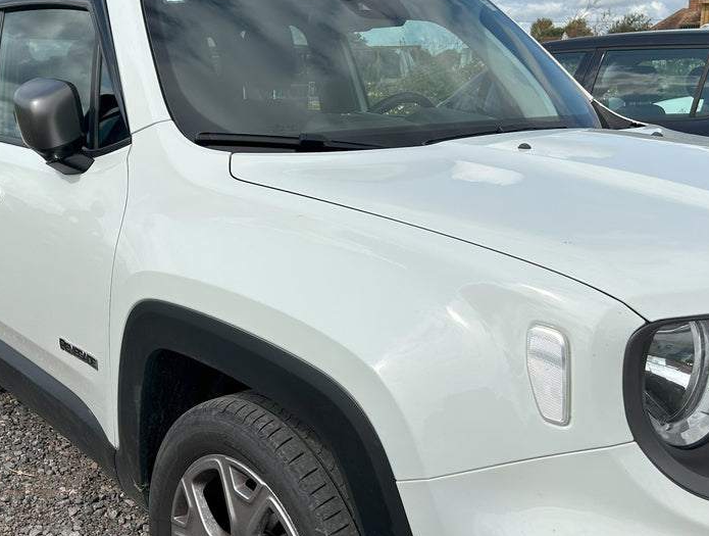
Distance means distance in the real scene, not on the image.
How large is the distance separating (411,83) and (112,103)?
3.12 ft

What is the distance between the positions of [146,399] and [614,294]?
1259 millimetres

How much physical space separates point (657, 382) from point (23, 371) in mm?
2130

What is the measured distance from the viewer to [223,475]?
200 centimetres

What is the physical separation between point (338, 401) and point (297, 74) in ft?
4.11

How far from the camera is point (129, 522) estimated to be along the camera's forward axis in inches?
125

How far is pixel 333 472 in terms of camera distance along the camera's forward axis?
1754 mm

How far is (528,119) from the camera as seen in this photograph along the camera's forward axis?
114 inches

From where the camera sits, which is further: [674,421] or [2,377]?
[2,377]

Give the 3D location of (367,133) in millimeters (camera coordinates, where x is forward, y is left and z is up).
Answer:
(2486, -35, 365)

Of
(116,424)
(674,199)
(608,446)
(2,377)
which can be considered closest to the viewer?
(608,446)

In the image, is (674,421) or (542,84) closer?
(674,421)

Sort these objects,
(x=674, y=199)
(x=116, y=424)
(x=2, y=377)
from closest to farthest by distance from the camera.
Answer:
(x=674, y=199) < (x=116, y=424) < (x=2, y=377)

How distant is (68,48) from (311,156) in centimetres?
108

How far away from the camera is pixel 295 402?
5.73ft

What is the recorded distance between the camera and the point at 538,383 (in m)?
1.48

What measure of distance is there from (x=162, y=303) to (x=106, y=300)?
0.33 m

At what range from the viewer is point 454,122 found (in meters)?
2.71

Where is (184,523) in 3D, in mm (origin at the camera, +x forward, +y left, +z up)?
(2176, 410, -613)

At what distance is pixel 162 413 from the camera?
7.57 ft

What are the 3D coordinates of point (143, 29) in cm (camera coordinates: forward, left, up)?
(253, 59, 67)

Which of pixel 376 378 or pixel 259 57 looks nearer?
pixel 376 378

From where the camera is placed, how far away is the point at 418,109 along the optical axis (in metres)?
2.78
